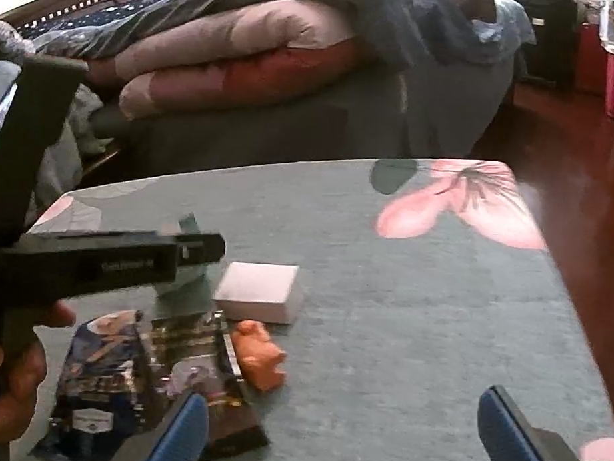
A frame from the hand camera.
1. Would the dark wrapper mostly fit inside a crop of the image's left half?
yes
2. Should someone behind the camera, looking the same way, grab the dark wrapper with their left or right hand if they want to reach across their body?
right
